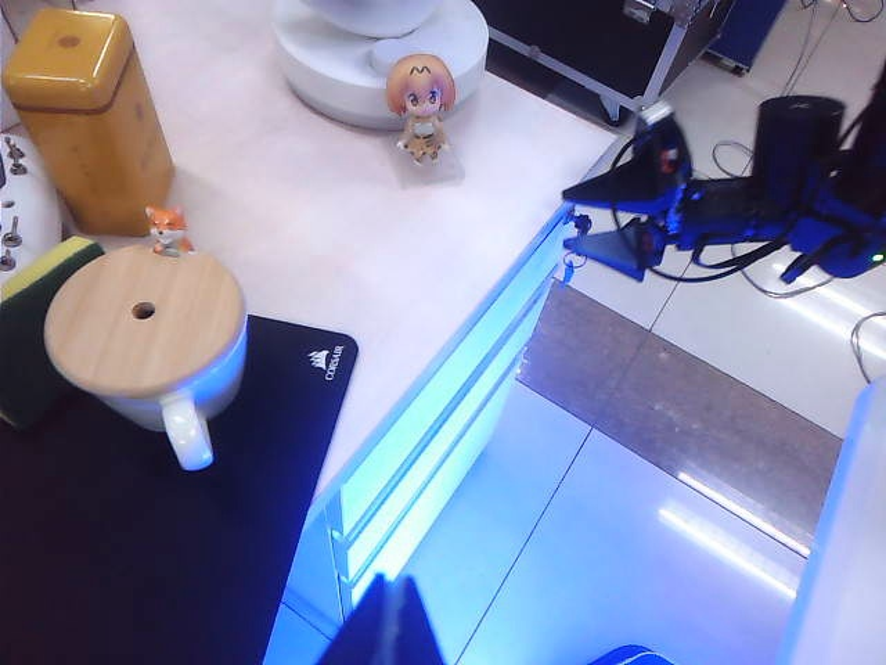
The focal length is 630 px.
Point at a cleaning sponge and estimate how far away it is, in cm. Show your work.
Location: (32, 384)
Endpoints: (15, 425), (57, 246)
Apparent span = √((57 - 15)² + (425 - 246)²) = 184 px
Real span ≈ 11.1 cm
Depth = focal length × real span / apparent span = 630 × 11.1 / 184 = 38.0 cm
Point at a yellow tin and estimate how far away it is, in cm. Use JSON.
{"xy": [75, 83], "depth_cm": 38.2}
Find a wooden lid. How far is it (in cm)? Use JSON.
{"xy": [140, 319], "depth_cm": 35.8}
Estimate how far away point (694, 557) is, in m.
1.15
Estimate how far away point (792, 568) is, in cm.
115.6
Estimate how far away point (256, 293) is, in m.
0.47
